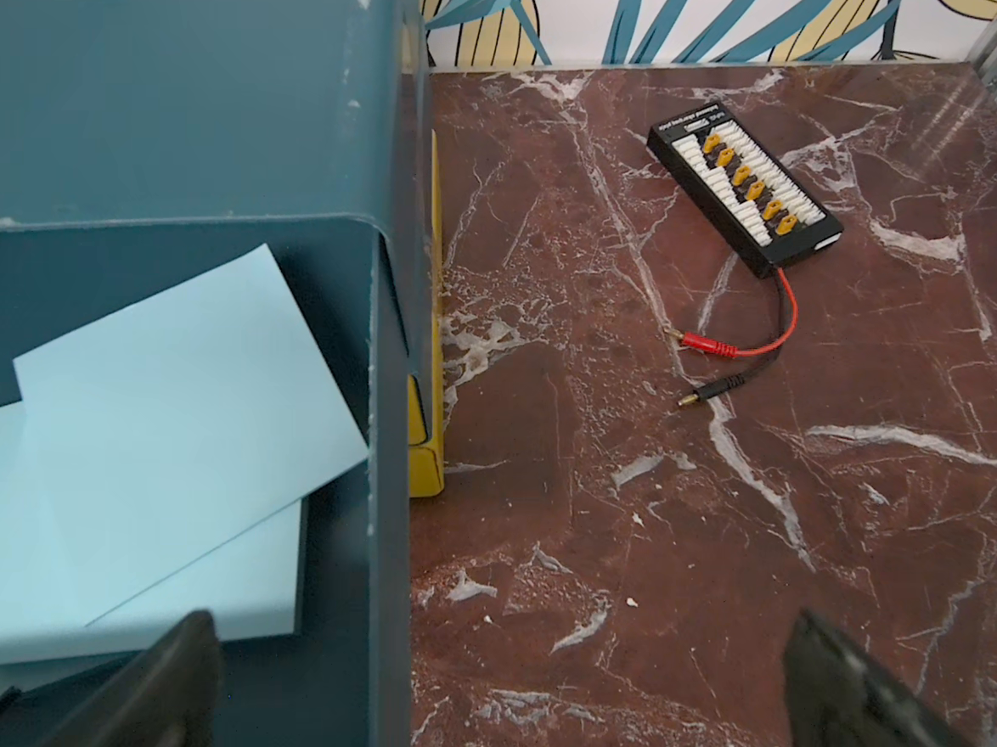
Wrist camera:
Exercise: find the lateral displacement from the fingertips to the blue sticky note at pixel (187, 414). Left 3.8 inches.
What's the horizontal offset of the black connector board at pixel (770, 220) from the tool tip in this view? Right 7.6 inches.
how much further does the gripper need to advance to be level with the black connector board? 13.2 inches.
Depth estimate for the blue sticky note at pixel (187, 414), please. 7.0 inches.
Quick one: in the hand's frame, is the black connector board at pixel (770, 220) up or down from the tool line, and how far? Down 1.6 inches.
